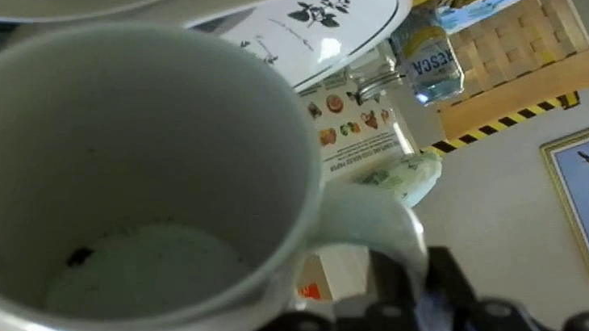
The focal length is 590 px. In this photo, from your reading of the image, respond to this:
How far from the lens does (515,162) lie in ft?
7.102

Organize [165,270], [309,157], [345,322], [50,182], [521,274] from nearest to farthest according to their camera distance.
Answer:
[345,322] < [309,157] < [50,182] < [165,270] < [521,274]

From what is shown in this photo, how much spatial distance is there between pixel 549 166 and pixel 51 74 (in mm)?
2199

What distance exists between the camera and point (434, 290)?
0.467 feet

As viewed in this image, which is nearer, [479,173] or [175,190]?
[175,190]

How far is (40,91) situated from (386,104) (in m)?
0.501

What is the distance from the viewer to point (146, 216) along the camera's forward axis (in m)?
0.200

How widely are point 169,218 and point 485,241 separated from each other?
2159 mm

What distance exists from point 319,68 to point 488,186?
1.868 meters

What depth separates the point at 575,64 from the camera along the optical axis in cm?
114.5

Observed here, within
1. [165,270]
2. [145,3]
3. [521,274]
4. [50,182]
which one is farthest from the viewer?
[521,274]

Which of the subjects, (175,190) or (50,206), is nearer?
(50,206)

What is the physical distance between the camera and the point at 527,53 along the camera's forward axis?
115.9cm

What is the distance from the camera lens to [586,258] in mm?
2090

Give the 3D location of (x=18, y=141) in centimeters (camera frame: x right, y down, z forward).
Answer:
(-7.1, -0.6, 15.5)

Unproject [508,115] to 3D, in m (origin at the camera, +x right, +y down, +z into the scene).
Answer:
(0.425, -0.098, 1.175)

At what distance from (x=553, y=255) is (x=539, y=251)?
5.2 cm

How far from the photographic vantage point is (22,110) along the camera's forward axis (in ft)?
0.497

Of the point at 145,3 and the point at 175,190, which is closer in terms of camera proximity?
the point at 175,190

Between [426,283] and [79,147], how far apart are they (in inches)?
4.09

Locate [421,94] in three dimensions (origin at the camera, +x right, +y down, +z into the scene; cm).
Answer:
(13.9, -7.6, 64.9)

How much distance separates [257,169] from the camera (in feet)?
0.572

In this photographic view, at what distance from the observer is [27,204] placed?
0.166m
